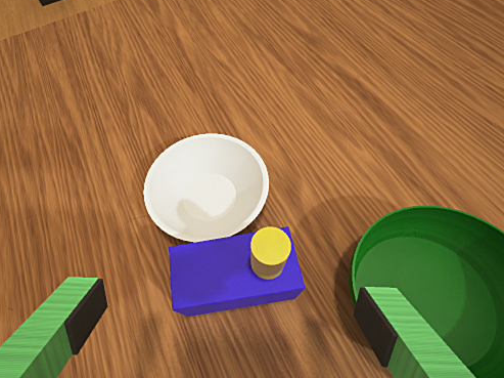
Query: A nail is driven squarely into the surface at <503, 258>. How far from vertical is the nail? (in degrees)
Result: 73
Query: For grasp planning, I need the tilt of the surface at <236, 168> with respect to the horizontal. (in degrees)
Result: 43
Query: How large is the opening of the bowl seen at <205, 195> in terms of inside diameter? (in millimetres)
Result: 88
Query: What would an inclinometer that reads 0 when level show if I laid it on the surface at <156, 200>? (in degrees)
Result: 47
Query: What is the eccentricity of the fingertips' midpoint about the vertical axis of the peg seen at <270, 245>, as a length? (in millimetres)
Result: 32
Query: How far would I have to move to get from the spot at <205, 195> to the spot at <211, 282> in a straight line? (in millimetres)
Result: 89
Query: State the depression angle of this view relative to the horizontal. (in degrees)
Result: 59
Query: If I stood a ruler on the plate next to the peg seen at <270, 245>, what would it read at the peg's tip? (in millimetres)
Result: 33
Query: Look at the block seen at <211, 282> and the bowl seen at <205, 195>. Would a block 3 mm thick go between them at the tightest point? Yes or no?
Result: Yes
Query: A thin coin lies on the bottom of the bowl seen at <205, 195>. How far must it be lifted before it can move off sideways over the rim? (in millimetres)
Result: 21
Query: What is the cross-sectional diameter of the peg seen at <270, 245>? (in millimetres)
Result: 19
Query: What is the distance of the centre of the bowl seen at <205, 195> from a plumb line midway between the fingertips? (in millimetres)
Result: 98
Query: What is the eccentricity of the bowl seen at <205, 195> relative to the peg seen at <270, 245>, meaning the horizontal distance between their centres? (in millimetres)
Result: 80
